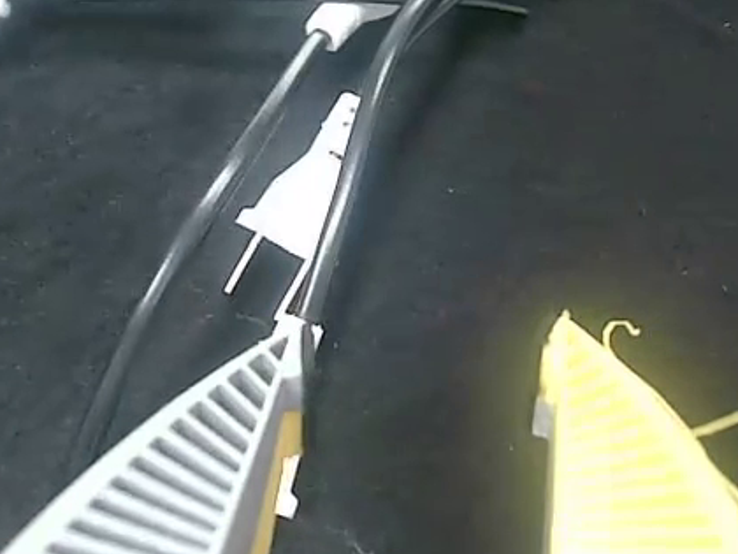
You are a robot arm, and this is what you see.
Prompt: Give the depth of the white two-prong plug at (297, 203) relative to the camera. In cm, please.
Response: Close to 17.3 cm.

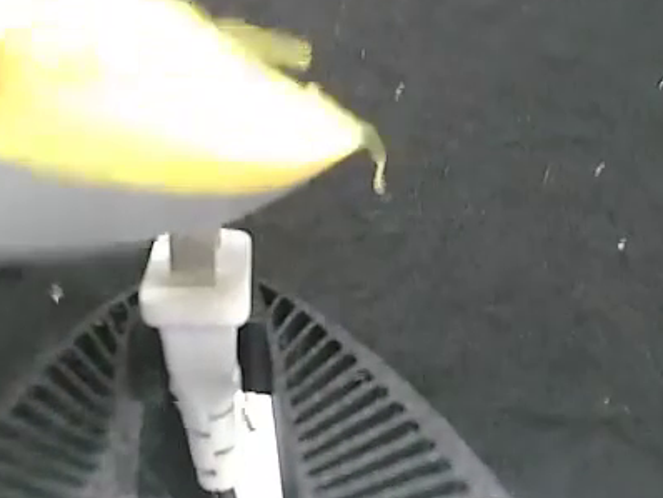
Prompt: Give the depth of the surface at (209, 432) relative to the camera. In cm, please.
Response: Close to 13.0 cm.

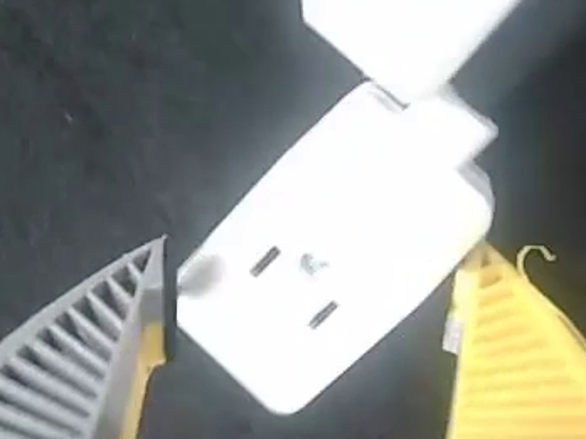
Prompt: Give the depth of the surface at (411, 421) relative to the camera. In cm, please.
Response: Close to 14.5 cm.

